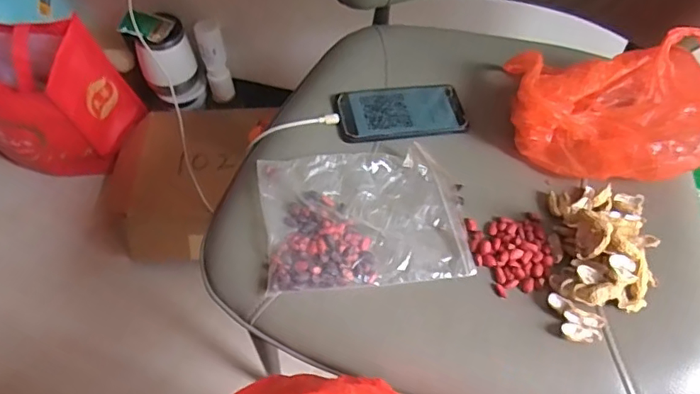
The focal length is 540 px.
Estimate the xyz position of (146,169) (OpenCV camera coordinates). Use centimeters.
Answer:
(-36.4, -4.9, 98.3)

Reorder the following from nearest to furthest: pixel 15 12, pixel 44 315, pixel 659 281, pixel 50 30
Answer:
pixel 659 281 → pixel 50 30 → pixel 15 12 → pixel 44 315

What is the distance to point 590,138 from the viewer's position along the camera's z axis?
1.751 feet

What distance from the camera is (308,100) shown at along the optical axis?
1.982ft

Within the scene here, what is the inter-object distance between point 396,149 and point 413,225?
9.9 centimetres

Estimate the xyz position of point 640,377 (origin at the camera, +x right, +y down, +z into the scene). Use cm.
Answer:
(23.8, 14.8, 43.3)

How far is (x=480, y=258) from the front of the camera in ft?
1.602

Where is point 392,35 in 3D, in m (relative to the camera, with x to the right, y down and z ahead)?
(0.053, -0.198, 0.677)

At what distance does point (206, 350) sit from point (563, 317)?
643 mm

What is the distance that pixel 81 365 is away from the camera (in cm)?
93.3

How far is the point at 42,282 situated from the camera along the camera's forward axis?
1164 millimetres

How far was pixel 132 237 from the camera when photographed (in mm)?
953

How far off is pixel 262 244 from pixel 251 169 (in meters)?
0.087

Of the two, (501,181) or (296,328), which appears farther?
(501,181)

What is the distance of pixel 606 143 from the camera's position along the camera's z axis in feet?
1.727

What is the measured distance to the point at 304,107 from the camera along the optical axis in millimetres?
595

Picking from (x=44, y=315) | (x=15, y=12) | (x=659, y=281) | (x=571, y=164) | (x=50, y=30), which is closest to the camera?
(x=659, y=281)

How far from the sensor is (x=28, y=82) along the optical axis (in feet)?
3.107

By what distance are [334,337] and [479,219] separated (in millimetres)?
175

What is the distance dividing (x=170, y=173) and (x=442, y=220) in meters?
0.621

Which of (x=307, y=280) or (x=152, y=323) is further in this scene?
(x=152, y=323)

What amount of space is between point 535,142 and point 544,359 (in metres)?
0.212

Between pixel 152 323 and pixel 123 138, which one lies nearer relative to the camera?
pixel 152 323
